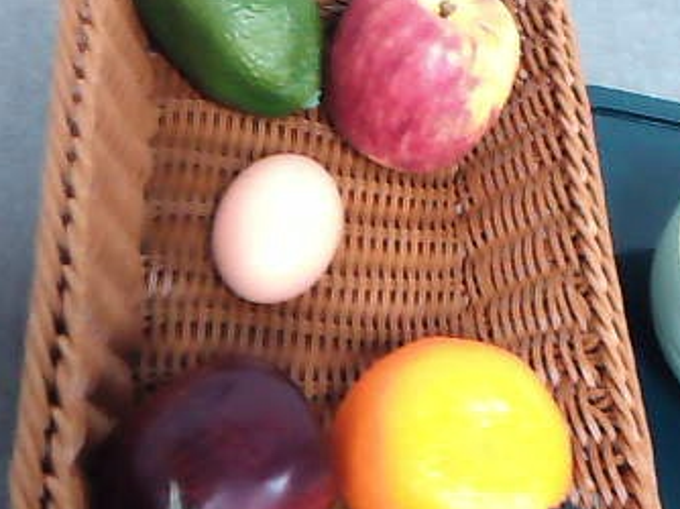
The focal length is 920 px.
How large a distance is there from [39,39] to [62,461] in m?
0.195

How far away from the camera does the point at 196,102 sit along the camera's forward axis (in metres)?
0.369

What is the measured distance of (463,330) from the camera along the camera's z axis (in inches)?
14.30

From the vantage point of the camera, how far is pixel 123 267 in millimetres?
309

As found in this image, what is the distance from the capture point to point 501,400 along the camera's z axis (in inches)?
11.13

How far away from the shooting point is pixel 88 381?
0.262 meters

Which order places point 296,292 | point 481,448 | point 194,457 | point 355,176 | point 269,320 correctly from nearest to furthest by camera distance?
point 194,457 → point 481,448 → point 296,292 → point 269,320 → point 355,176

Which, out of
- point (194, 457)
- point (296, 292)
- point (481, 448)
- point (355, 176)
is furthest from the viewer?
point (355, 176)

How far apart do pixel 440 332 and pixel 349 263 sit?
0.148 ft

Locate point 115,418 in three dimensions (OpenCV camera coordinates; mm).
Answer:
(-69, 50, 283)

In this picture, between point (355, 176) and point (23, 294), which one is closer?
point (23, 294)

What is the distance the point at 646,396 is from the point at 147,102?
0.782 ft

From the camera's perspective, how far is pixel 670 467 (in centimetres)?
37.8

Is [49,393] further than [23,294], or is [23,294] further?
[23,294]

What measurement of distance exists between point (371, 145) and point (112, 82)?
3.85 inches

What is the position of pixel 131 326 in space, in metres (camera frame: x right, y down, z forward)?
(-0.070, 0.024, 0.311)

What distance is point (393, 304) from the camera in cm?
36.0

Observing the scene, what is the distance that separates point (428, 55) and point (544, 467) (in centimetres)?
14.8

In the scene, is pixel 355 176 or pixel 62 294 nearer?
pixel 62 294

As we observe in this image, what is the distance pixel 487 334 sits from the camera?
0.358m

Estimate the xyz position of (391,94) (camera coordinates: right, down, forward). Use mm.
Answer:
(19, -57, 337)

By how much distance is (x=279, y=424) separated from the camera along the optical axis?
0.259m
